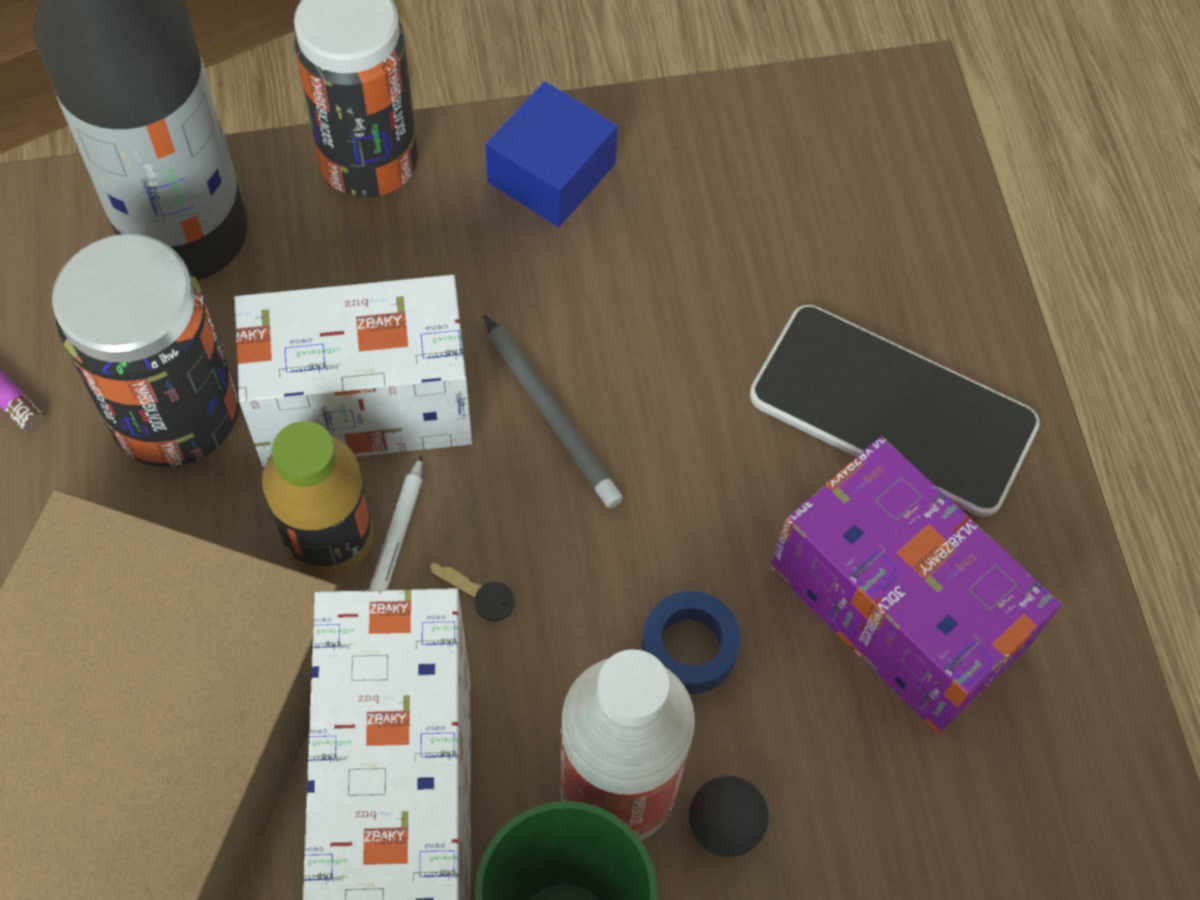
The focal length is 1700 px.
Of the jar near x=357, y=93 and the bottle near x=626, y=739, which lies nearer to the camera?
The bottle

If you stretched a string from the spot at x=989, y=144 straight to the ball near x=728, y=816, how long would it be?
1.534 meters

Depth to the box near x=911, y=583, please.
0.853 meters

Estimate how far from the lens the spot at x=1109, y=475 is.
1.988 meters

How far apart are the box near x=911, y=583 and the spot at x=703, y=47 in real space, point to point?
1.510 meters

